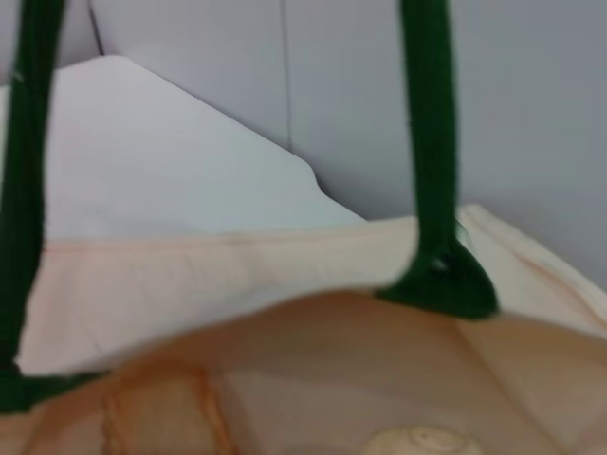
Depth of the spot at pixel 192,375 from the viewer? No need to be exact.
about 0.35 meters

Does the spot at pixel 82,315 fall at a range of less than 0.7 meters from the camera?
yes

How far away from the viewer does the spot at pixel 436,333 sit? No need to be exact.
about 0.38 meters

